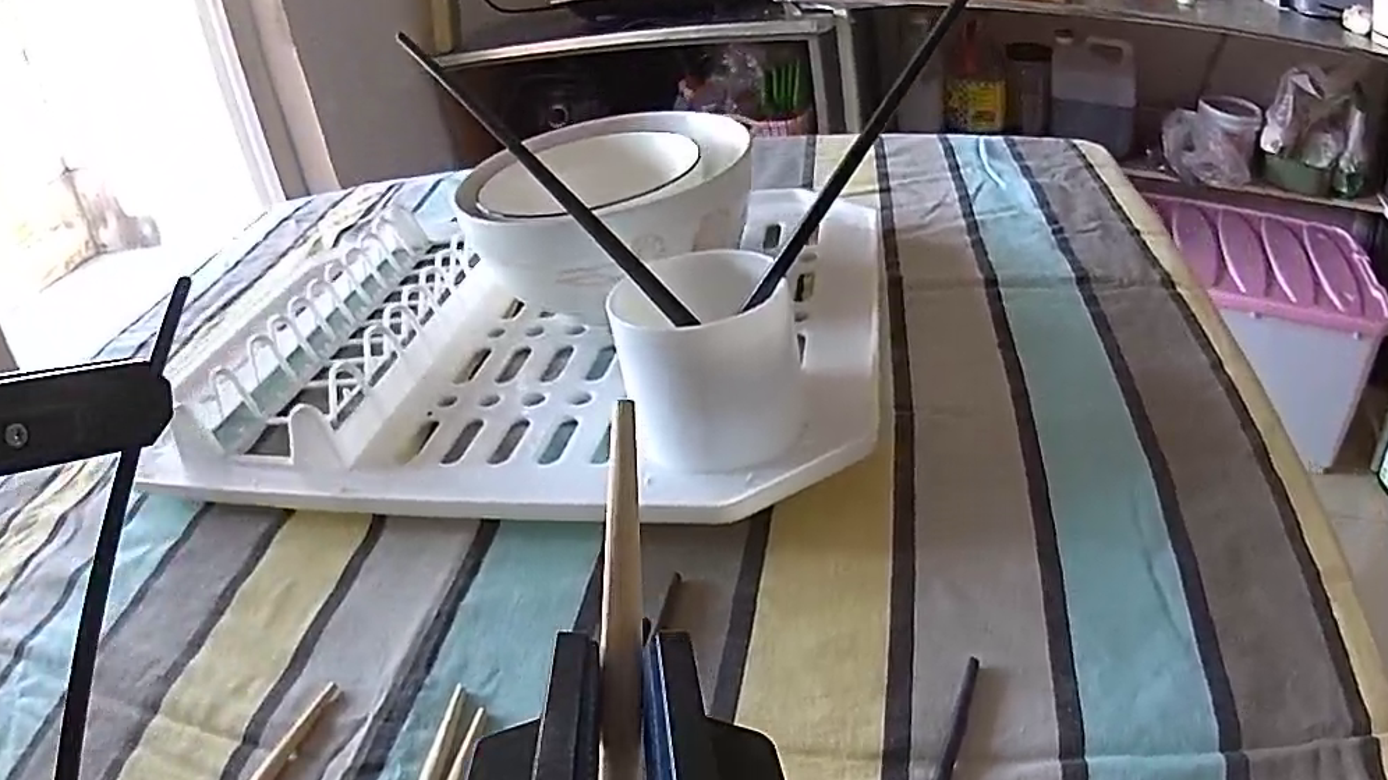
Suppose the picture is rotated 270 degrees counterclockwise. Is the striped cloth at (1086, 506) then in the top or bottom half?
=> Bottom
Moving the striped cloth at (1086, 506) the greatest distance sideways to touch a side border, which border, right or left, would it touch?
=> Left
